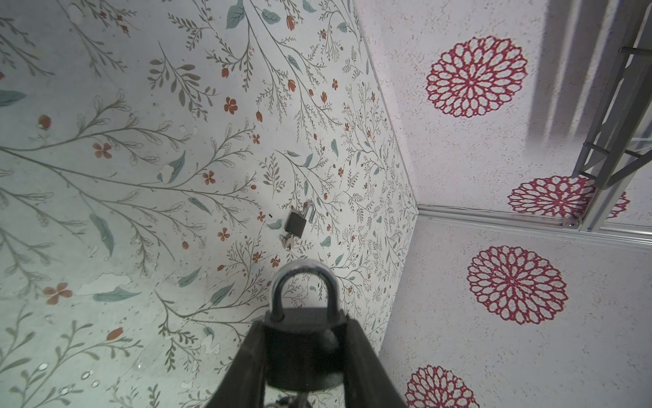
(1) Estimate the distance from the camera to the point at [465, 135]. Measure in metres. Round it.
Solution: 0.58m
(2) Going by depth from the camera, is the point at [372, 321] the nearer one relative to the point at [58, 324]? Reply YES or NO.
Solution: NO
(3) Along the viewing direction, how far away is the point at [162, 54] in metres? Round it.
Solution: 0.20m
(4) Is the point at [414, 250] or the point at [554, 26] the nearer one?
Solution: the point at [554, 26]
(5) The point at [541, 97] — depth in metres? Round it.
Solution: 0.45m
(6) Not the pixel distance, the real one: how far is the point at [465, 135] from the point at [541, 97] in metres? Round it.
Solution: 0.15m
